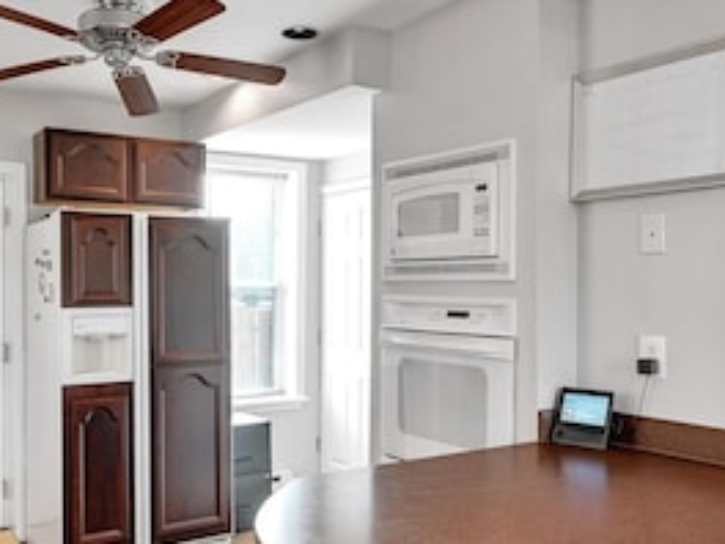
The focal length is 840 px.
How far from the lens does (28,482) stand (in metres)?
4.28

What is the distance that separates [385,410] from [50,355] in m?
1.71

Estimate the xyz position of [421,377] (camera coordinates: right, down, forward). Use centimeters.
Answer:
(22, 40, 319)

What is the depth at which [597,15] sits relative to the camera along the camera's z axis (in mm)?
2828

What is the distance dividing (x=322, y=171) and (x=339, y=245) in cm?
51

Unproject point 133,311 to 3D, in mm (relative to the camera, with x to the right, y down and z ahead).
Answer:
(-1115, 195, 3991)

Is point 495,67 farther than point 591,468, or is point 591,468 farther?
point 495,67

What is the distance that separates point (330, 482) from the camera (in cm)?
208

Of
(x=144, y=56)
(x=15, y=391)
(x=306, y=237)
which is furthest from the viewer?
(x=306, y=237)

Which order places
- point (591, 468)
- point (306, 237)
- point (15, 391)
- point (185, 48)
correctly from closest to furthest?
point (591, 468)
point (185, 48)
point (15, 391)
point (306, 237)

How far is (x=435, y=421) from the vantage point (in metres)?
3.12

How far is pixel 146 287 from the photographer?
158 inches

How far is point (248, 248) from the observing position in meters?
5.37

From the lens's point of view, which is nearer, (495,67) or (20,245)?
(495,67)

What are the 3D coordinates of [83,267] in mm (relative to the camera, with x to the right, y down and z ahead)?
(-1310, -17, 3853)

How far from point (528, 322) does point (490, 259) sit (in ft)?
0.86

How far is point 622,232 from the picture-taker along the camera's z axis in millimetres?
2729

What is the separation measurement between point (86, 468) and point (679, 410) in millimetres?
2639

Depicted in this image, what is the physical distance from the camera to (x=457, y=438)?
119 inches

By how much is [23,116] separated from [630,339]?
10.9 feet

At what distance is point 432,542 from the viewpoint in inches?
64.3

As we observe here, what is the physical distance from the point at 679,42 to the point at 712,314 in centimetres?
82
